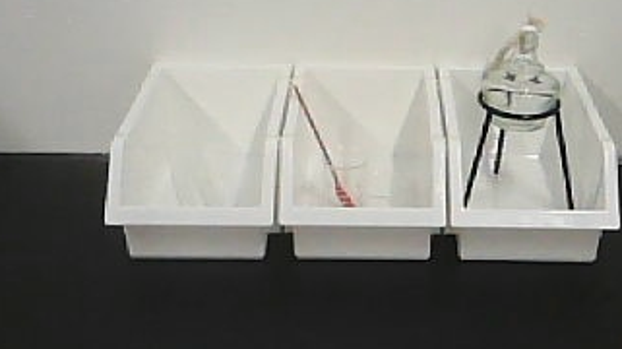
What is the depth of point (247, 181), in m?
1.042
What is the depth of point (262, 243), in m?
0.900
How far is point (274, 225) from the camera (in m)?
0.877
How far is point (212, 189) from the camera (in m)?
1.024
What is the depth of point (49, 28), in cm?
104.4
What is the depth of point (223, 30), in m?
1.041
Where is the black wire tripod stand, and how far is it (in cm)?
(570, 194), 99.4 cm
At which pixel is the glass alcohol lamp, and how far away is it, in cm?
(526, 94), 94.7 cm
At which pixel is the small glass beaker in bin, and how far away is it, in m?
(347, 169), 1.044 m
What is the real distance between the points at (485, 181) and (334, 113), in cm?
18.4
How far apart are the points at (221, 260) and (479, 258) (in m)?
0.244
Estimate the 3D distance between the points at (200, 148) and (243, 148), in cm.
4.8
